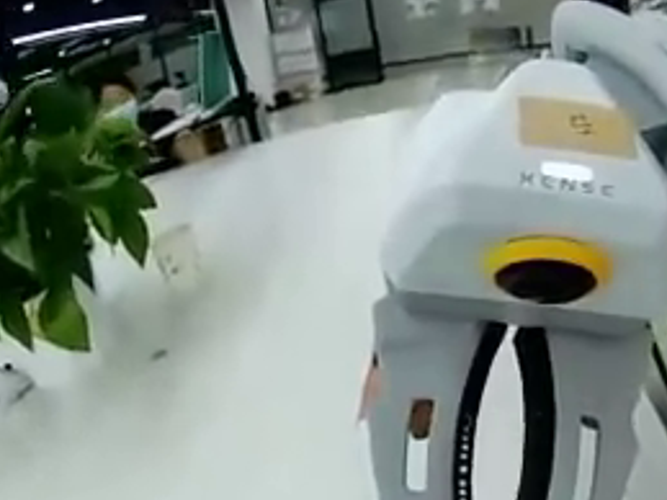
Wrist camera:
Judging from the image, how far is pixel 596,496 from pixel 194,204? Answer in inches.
46.7 inches.
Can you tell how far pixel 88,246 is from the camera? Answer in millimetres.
594 millimetres.
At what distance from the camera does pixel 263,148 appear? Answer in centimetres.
163.6 centimetres.
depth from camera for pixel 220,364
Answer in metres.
0.557 metres.
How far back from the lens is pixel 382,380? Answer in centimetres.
15.7 centimetres.
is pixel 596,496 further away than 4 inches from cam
Yep.
